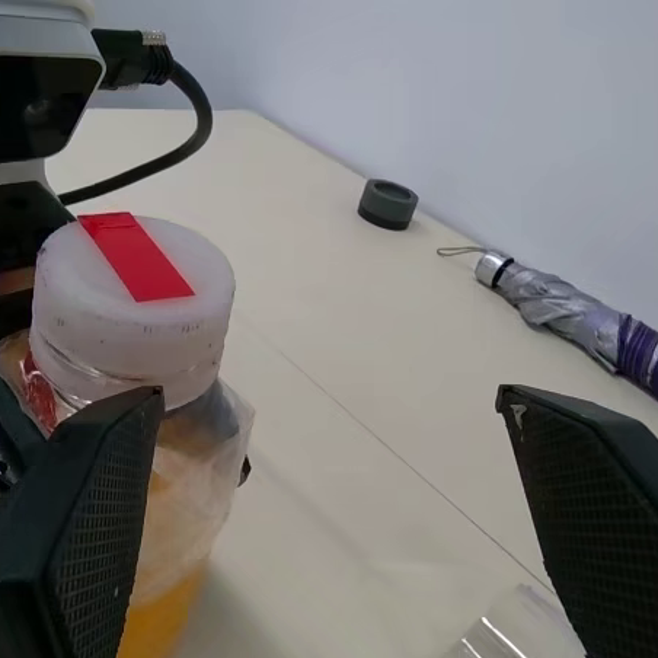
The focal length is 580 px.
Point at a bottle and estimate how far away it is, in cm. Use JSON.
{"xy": [133, 291], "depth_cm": 11.2}
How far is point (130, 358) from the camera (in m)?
0.11
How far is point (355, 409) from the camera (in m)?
0.40
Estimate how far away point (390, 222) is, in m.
0.68
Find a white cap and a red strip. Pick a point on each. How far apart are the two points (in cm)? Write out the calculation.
White cap: pixel (101, 342), depth: about 11.0 cm
Red strip: pixel (127, 246), depth: about 12.3 cm
Difference in the image plane: about 2.1 cm
Depth difference = 12.3 - 11.0 = 1.3 cm
Distance = sqrt(difference in the image plane^2 + depth difference^2) = sqrt(2.1^2 + 1.3^2) = 2.5 cm
